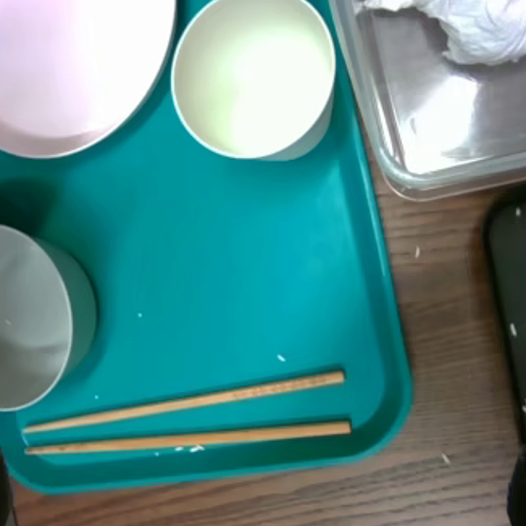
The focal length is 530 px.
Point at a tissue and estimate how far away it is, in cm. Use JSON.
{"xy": [492, 21], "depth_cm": 24.9}
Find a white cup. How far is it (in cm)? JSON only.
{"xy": [255, 57], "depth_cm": 24.0}
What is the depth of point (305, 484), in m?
0.339
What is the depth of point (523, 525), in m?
0.090
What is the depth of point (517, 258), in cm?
29.0
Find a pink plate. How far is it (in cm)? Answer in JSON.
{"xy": [47, 57], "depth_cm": 35.5}
